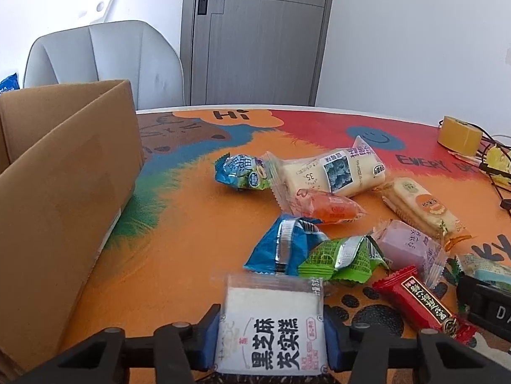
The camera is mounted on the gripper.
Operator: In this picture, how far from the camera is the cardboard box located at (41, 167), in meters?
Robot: 0.105 m.
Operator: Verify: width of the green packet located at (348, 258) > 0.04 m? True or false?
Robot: False.
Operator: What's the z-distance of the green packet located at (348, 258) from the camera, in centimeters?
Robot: 15.7 cm.
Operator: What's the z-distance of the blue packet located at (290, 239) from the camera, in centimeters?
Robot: 17.4 cm.
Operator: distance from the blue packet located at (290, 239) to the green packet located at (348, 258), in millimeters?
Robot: 35 mm.
